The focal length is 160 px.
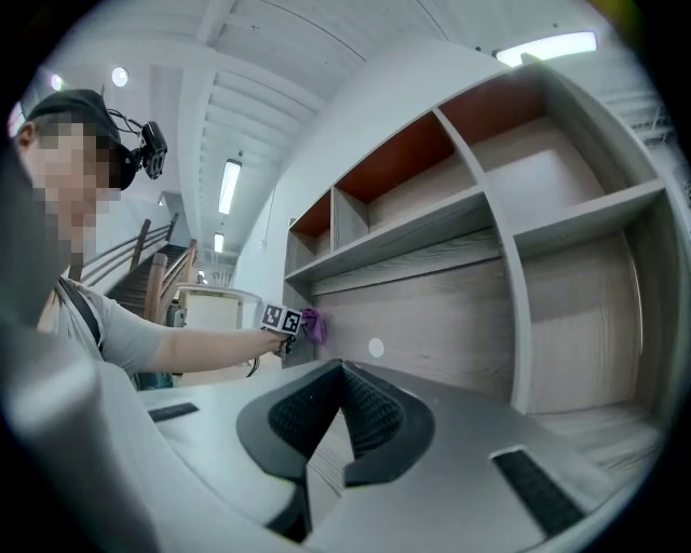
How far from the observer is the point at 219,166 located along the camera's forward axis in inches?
65.09

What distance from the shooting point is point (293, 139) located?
5.006ft

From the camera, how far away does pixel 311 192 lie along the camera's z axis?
2.786ft

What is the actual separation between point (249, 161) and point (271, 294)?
1.884 m

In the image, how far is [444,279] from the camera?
0.294 meters

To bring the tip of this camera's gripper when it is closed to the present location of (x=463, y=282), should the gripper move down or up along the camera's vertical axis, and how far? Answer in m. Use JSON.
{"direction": "up", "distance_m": 0.039}

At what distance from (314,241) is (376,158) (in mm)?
441

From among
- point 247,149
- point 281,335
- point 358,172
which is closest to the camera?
point 358,172

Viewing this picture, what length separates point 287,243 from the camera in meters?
0.618

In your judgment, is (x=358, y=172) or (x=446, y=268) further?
(x=358, y=172)

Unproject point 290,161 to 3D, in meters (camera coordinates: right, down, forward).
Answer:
(-0.561, -1.143, 1.404)

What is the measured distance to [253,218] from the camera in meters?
2.678

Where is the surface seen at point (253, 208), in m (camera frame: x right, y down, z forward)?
(-1.698, -1.196, 2.610)

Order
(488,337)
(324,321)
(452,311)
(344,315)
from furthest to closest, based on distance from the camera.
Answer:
(324,321), (344,315), (452,311), (488,337)

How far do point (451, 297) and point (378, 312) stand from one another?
0.181m

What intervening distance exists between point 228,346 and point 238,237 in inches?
159.95

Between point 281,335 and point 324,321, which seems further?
point 324,321

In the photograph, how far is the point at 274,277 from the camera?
1.087m

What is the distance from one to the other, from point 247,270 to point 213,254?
2940 mm

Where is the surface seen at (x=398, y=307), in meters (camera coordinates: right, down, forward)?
(0.121, 0.075, 0.363)

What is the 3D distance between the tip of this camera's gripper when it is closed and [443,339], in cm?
27.0

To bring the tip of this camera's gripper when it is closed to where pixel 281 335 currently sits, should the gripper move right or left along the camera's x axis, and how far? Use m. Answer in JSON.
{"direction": "left", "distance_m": 0.173}

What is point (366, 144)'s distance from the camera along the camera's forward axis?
54.4 centimetres

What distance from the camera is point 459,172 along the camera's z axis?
285 mm

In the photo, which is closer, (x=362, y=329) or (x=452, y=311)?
(x=452, y=311)

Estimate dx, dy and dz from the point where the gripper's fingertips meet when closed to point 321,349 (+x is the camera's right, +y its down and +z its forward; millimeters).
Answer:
(-85, 219, 451)

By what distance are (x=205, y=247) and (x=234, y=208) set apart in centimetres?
219.2
